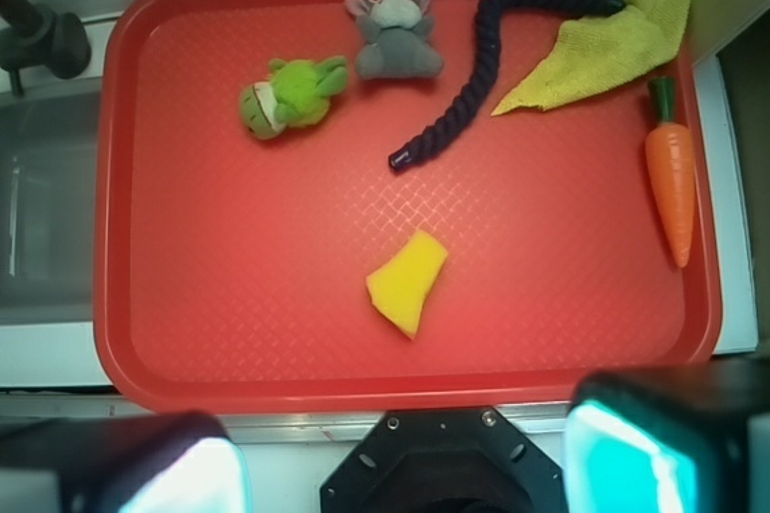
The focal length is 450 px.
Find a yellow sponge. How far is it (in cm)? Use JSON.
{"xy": [405, 283], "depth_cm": 26.3}
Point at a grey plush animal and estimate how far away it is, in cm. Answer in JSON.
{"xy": [397, 35], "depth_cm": 27.5}
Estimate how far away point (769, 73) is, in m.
0.281
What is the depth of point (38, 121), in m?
0.301
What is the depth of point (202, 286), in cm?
28.9
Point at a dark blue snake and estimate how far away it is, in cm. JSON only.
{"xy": [486, 62], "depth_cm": 29.3}
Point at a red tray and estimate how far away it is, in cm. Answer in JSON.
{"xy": [136, 344], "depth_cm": 28.5}
